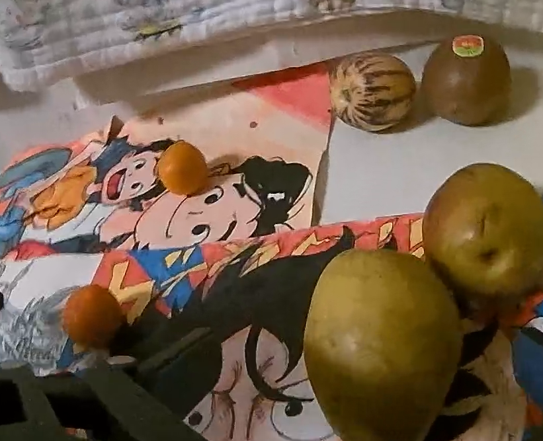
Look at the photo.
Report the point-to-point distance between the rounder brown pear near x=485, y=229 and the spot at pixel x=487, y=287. 22 millimetres
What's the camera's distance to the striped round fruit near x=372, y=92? 275 millimetres
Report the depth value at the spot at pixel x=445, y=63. 264 millimetres
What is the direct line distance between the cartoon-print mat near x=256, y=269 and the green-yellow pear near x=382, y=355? 116 millimetres
